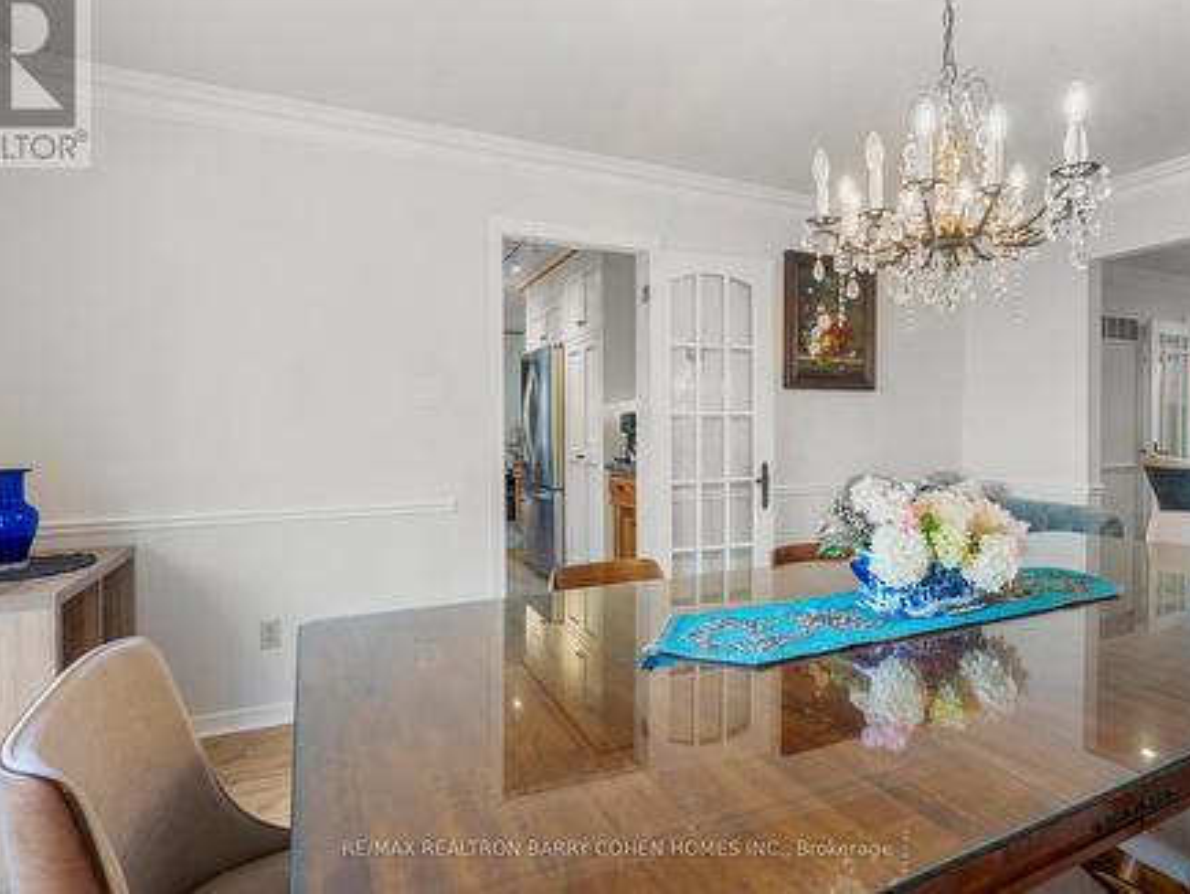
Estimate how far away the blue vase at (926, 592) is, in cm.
146.0
